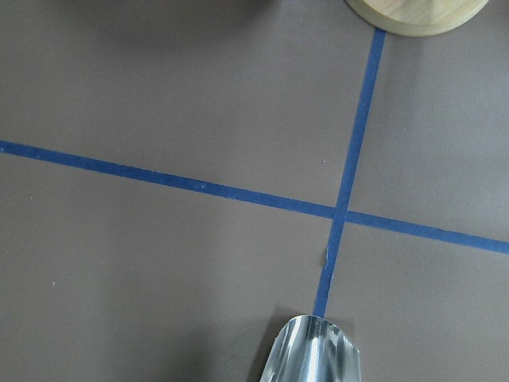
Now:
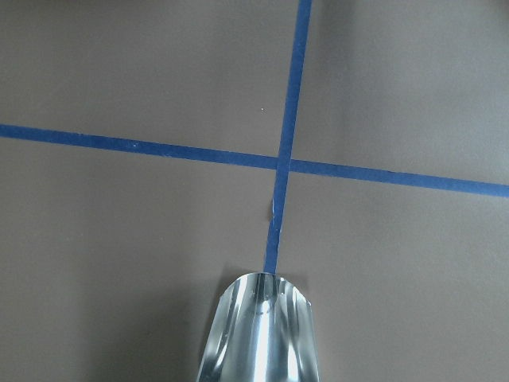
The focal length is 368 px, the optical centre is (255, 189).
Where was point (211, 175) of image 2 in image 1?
[271, 219]
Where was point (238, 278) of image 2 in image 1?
[291, 320]
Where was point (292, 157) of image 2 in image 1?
[348, 209]
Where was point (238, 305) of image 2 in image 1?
[289, 346]
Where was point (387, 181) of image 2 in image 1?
[437, 238]
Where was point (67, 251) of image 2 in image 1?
[130, 280]
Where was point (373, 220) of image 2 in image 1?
[420, 274]
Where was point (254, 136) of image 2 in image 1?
[315, 186]
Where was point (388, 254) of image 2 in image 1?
[432, 307]
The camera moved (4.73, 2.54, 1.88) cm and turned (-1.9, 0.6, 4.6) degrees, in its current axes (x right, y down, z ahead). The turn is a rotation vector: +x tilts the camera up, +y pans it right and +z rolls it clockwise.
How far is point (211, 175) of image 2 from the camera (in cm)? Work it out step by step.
In image 1: (271, 219)
Lens distortion: small
Corrected for the turn = (271, 219) rotated by (1.9, -0.6, -4.6) degrees = (269, 206)
Shift in x = 269 - 211 = 58 px
Pixels from centre = 269 - 255 = 14 px
Depth = (focal length * move right - pixels from centre * move ahead) / shift = (368 * 4.73 - 14 * 1.88) / 58 = (1740.64 - 26.32) / 58 = 1714.32 / 58 = 29.6 cm
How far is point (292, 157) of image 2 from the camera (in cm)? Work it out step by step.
In image 1: (348, 209)
Lens distortion: small
Corrected for the turn = (348, 209) rotated by (1.9, -0.6, -4.6) degrees = (345, 189)
Shift in x = 345 - 292 = 53 px
Pixels from centre = 345 - 255 = 90 px
Depth = (focal length * move right - pixels from centre * move ahead) / shift = (368 * 4.73 - 90 * 1.88) / 53 = (1740.64 - 169.2) / 53 = 1571.44 / 53 = 29.6 cm
